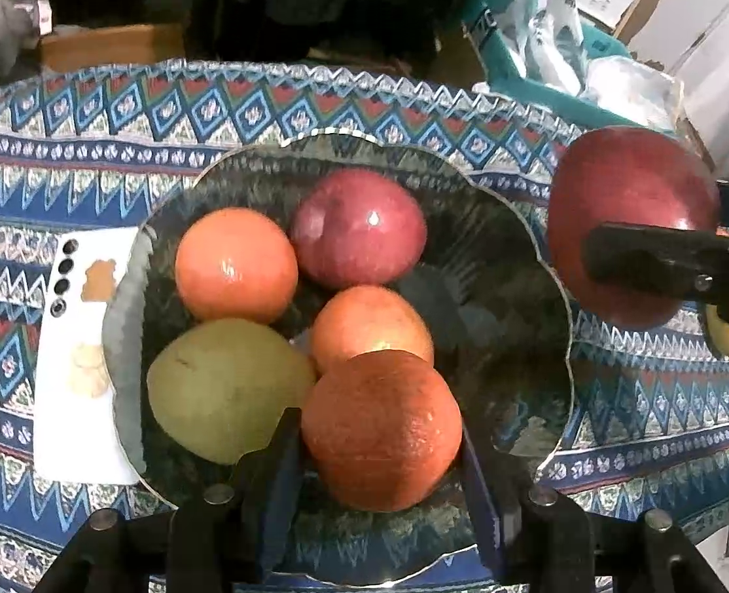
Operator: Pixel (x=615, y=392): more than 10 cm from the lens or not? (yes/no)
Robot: yes
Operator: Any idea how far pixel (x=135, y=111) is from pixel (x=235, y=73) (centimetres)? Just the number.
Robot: 8.5
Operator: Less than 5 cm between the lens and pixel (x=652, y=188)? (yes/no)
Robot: no
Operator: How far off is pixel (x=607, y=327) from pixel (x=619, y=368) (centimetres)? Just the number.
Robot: 3.3
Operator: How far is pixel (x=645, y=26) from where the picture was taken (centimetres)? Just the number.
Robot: 111.4
